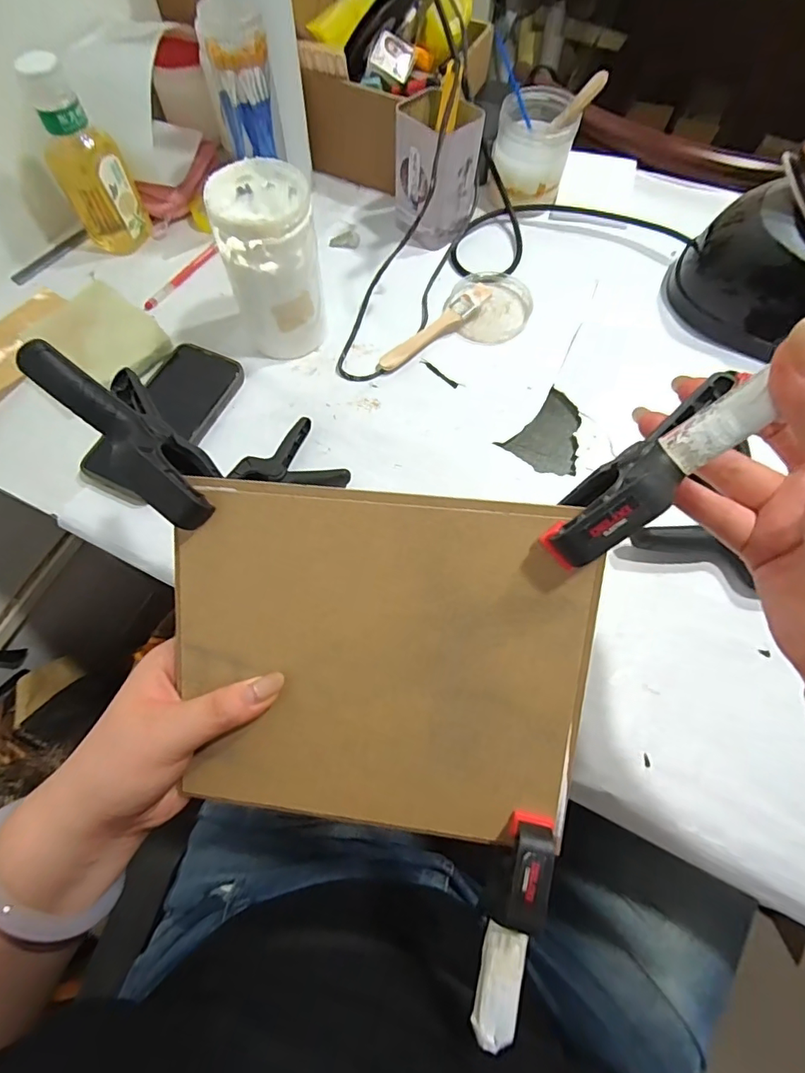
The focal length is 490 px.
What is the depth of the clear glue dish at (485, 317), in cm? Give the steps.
Edge pixels: (443, 308), (533, 308)
Real span across the line of sight ≈ 9.4 cm
Span in pixels = 533 - 443 = 90 px
Depth = focal length * real span / span in pixels = 490 * 9.4 / 90 = 51.2 cm
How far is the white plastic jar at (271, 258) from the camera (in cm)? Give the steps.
Edge pixels: (248, 158), (298, 358)
Real span across the line of sight ≈ 18.9 cm
Span in pixels = sqrt((298 - 248)^2 + (358 - 158)^2) = 206 px
Depth = focal length * real span / span in pixels = 490 * 18.9 / 206 = 45.0 cm
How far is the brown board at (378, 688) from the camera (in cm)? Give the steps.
Edge pixels: (175, 653), (591, 653)
Real span across the line of sight ≈ 21.1 cm
Span in pixels = 591 - 175 = 416 px
Depth = focal length * real span / span in pixels = 490 * 21.1 / 416 = 24.9 cm
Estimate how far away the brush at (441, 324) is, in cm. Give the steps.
Edge pixels: (381, 373), (489, 288)
Real span across the line of sight ≈ 13.7 cm
Span in pixels = sqrt((489 - 381)^2 + (373 - 288)^2) = 137 px
Depth = focal length * real span / span in pixels = 490 * 13.7 / 137 = 49.0 cm
